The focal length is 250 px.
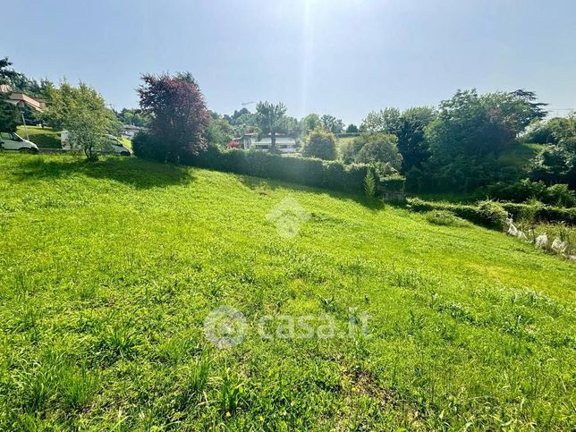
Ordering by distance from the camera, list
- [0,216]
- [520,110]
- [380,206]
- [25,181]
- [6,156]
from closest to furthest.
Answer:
[0,216] → [25,181] → [6,156] → [380,206] → [520,110]

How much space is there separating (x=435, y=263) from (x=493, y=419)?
511 centimetres

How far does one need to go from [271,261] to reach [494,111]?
3183 centimetres

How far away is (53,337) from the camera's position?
8.75ft

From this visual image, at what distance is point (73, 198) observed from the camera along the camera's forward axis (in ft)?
24.4

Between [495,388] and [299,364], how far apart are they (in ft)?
6.91

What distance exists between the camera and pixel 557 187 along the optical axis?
1817 cm

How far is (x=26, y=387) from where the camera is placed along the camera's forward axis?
2.11 m

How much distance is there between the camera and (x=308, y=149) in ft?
89.4

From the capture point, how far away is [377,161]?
25.3 meters

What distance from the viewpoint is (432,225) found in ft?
42.8

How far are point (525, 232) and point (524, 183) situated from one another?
32.0ft

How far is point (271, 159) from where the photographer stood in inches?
672

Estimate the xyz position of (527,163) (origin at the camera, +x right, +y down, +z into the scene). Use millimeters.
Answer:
(22789, -5026, 23578)

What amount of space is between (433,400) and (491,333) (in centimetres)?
205

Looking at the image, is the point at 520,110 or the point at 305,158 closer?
the point at 305,158

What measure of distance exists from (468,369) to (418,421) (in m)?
1.08

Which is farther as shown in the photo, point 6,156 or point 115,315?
point 6,156

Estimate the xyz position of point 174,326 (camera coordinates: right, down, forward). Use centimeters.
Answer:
(-141, 139, 309)

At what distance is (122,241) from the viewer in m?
5.16

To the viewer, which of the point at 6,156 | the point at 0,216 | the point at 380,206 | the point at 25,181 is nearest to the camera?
the point at 0,216

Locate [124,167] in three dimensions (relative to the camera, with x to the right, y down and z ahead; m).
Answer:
(-7.67, -2.27, 11.62)
